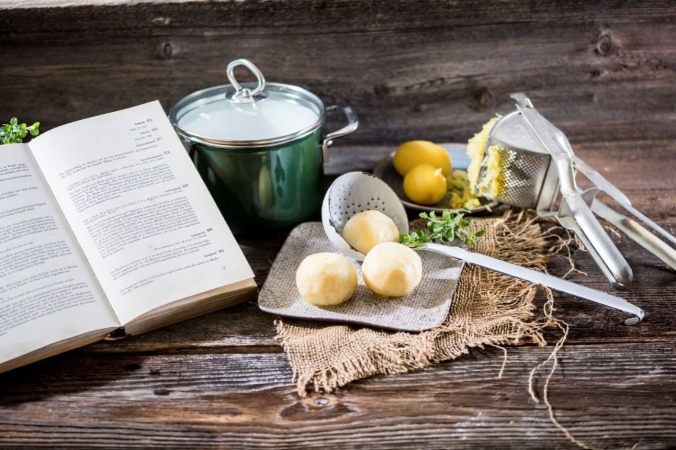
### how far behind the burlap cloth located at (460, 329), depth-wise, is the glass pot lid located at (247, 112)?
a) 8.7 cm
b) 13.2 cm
b) 13.2 cm

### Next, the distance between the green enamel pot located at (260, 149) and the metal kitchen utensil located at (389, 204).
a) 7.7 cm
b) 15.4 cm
b) 15.4 cm

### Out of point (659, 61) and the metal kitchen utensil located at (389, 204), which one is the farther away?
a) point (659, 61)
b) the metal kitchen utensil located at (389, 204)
a) point (659, 61)

